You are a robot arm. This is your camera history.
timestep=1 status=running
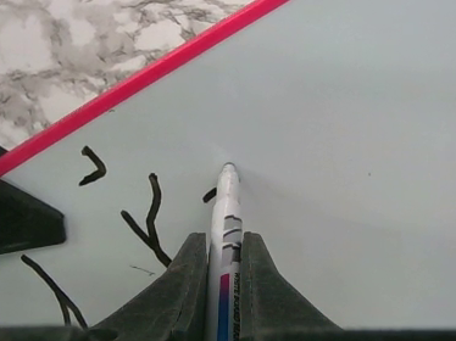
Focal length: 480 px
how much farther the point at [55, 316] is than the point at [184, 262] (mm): 86
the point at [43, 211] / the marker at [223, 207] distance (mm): 71
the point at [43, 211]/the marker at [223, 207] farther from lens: point at [43, 211]
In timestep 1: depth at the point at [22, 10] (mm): 598
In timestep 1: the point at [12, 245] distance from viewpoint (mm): 182
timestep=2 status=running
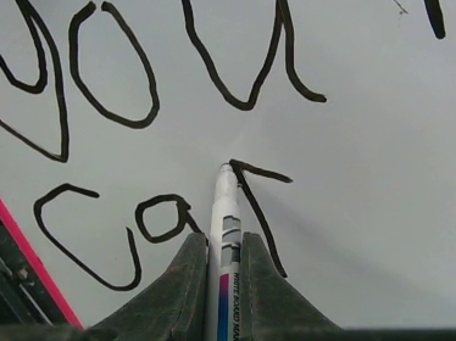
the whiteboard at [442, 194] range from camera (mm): 179
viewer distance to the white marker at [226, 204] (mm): 160
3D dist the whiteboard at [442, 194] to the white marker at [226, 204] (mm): 84
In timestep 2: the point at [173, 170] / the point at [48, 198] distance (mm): 60
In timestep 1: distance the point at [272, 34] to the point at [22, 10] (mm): 524
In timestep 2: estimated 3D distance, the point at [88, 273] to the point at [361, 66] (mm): 155
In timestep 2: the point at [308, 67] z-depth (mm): 164
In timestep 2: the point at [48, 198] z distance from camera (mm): 210
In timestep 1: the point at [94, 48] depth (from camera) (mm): 537
